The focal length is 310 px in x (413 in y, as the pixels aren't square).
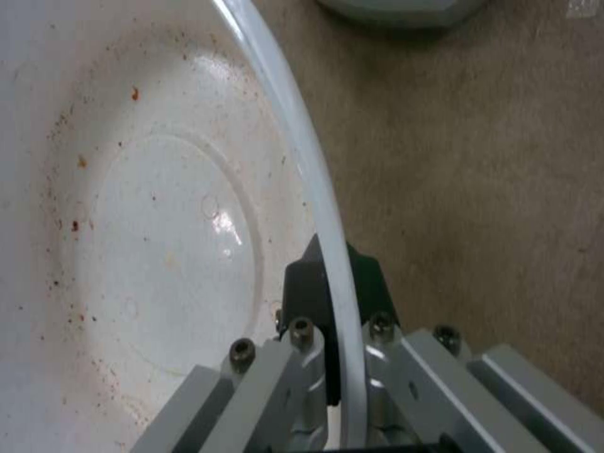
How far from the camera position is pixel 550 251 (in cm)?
55.8

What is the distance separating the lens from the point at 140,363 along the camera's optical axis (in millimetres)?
181

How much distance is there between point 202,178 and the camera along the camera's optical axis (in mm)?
161

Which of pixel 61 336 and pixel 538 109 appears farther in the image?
pixel 538 109

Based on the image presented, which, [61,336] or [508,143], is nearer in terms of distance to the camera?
[61,336]

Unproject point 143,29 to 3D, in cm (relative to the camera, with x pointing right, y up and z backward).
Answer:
(-7.7, 7.3, -14.8)

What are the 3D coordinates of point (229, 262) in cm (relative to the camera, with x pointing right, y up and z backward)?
(-3.7, -1.4, -16.1)

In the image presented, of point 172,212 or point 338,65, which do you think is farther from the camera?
point 338,65

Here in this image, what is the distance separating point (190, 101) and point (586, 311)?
28.07 inches

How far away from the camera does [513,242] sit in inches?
22.81

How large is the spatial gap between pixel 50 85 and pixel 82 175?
0.04 metres

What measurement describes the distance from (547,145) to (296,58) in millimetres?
524

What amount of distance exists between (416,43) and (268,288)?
1.999 feet

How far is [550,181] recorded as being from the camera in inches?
21.79

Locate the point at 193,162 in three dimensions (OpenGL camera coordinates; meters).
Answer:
(-0.057, 0.026, -0.162)

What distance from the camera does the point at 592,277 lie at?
1.762 ft

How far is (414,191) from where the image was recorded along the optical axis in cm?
64.2

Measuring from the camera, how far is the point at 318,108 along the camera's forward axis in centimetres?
70.4

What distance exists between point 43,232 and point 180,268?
0.09 m

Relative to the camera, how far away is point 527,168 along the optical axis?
0.57 meters
